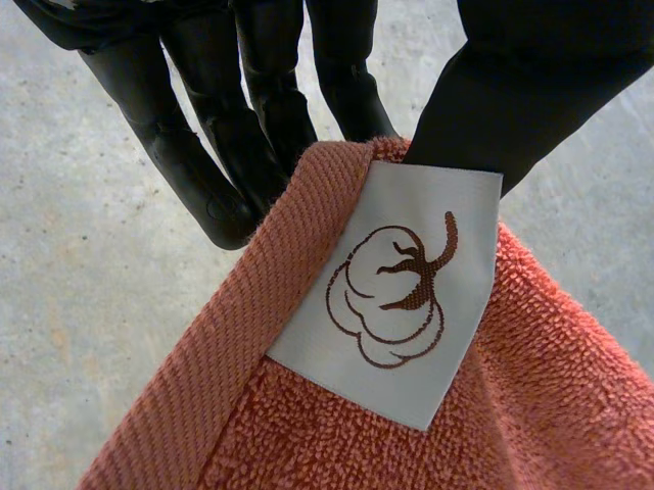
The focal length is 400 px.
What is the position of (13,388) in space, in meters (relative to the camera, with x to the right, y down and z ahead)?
(-0.487, 0.218, 0.617)

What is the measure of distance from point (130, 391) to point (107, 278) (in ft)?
0.63

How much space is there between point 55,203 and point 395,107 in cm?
68.4

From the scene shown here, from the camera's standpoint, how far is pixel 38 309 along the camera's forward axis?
0.65 meters

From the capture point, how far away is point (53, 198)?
2.257 feet

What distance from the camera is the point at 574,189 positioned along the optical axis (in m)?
0.80

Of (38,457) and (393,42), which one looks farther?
(393,42)

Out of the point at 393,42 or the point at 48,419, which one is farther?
the point at 393,42

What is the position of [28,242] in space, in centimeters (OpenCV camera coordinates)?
(-50.3, -1.0, 66.7)

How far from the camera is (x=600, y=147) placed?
2.696ft

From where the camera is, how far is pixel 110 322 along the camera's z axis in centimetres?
66.4

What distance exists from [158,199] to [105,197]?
9.1cm

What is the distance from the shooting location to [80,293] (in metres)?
0.67

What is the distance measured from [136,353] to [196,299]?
0.13 meters

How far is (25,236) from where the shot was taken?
26.28 inches

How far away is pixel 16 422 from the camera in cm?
60.7

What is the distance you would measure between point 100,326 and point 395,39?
83.7 centimetres

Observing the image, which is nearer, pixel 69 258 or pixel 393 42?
pixel 69 258

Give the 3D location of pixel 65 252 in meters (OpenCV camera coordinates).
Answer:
(-0.444, 0.007, 0.674)

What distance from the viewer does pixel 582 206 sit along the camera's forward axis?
792mm

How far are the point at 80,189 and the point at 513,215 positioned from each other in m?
0.80
